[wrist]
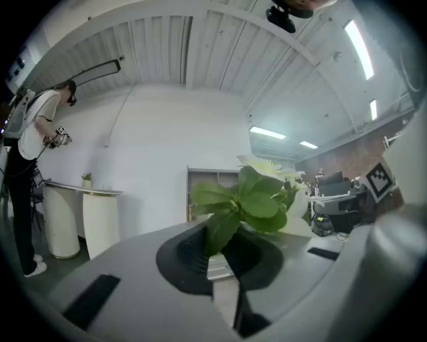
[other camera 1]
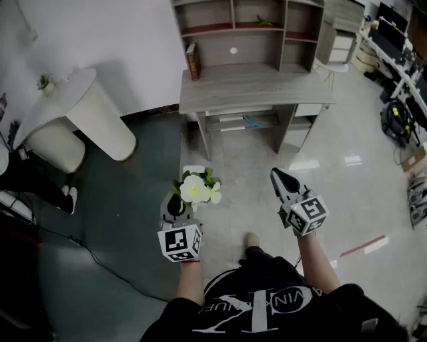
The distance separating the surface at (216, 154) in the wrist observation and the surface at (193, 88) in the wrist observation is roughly 1.2 m.
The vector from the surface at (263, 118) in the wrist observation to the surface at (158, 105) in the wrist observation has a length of 2.4 m.
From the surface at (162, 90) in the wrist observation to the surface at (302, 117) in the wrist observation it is 3.4 m.
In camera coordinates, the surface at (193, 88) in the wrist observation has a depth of 1.4 m.
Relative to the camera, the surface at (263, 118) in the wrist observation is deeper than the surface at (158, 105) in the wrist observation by 1.2 m.
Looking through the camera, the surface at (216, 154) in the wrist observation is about 1.2 m away.
